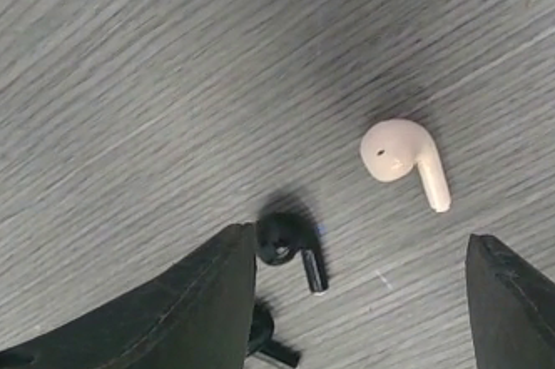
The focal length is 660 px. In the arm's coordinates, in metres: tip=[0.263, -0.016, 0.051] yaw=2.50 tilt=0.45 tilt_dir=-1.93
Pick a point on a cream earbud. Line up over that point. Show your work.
Cream earbud: pixel (395, 147)
Where the gripper would land: (378, 179)
Error right in the image ≈ 0.005 m
Error up in the image ≈ 0.015 m
Image right, in the arm's axes = (cos(yaw), sin(yaw)) = (cos(2.50), sin(2.50)) = (-0.801, 0.598)
Image up, in the arm's axes = (-sin(yaw), cos(yaw)) = (-0.598, -0.801)
Move = error right * image right + error up * image up = 0.005 * (-0.801, 0.598) + 0.015 * (-0.598, -0.801) = (-0.013, -0.009) m
Goal = tip + move = (0.263, -0.016) + (-0.013, -0.009) = (0.250, -0.025) m
Distance to move = sqrt((-0.013)^2 + (-0.009)^2) = 0.016 m
Lined up before moving (within 0.02 m)? 0.016 < 0.02, so yes
